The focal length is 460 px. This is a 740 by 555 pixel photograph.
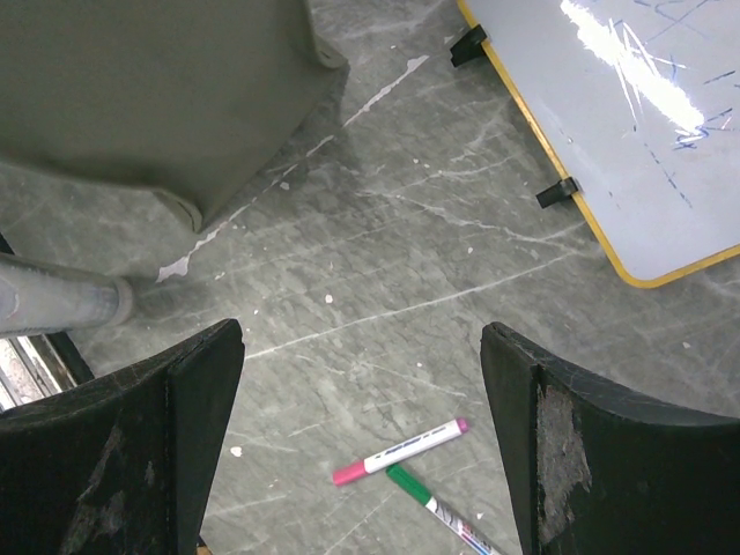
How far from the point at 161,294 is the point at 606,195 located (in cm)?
39.7

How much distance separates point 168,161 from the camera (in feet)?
1.068

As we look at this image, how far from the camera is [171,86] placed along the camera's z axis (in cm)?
27.4

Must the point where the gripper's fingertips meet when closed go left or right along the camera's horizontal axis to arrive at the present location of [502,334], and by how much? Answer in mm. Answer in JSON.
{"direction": "right", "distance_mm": 39}

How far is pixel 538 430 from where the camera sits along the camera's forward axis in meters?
0.103

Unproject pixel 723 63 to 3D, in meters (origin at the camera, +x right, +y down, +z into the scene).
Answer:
(0.226, -0.139, 0.295)

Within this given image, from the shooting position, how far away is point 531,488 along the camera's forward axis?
0.350 feet

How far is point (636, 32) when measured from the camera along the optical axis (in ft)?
1.046

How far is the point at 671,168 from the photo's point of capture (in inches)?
12.72

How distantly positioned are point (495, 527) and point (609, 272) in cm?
23.4

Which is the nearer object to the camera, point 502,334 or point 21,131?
point 502,334

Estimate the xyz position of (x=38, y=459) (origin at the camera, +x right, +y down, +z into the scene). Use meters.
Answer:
(-0.042, 0.023, 0.056)

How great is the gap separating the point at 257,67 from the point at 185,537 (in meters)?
0.302

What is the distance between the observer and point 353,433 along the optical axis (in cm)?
39.4

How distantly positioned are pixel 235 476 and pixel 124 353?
0.512ft

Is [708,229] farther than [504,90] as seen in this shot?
No

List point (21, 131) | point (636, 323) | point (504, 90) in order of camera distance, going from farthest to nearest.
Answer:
1. point (504, 90)
2. point (636, 323)
3. point (21, 131)

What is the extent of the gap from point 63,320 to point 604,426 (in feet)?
1.311

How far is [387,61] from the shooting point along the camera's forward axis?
0.418 m

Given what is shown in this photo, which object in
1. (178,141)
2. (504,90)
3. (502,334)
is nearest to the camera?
(502,334)

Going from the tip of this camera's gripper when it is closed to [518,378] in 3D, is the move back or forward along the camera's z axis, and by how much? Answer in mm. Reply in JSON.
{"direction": "back", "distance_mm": 34}

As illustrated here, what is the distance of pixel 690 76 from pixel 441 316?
0.817 feet

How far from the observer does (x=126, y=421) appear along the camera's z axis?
0.076 metres

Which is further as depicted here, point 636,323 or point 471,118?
point 471,118

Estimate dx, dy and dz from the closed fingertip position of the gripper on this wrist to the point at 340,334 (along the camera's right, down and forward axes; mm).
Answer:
(-31, 37, 253)

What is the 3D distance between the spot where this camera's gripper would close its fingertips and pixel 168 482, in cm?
7.4

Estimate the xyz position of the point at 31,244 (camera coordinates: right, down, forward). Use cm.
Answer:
(-34.5, -2.9, 44.7)
